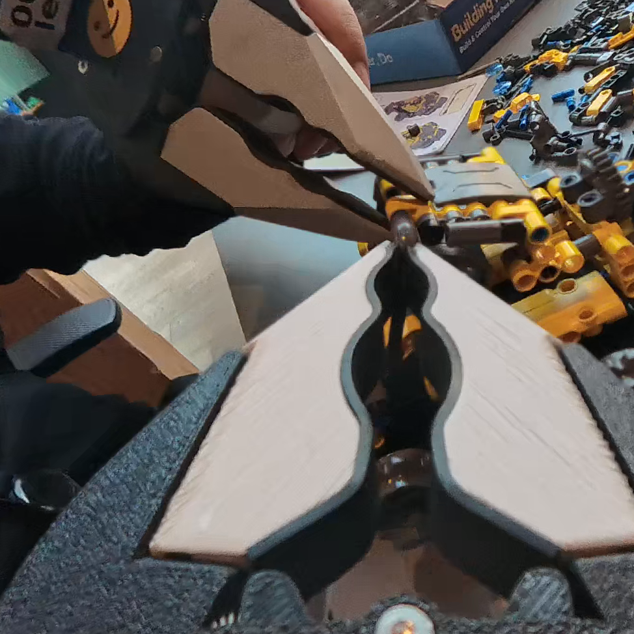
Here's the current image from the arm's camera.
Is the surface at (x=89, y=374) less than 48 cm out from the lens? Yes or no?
No
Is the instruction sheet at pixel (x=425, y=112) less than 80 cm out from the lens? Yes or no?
Yes
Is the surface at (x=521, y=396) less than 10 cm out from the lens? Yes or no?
Yes
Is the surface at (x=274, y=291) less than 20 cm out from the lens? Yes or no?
No
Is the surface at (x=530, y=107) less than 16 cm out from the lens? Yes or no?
No
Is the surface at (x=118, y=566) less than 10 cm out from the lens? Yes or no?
Yes
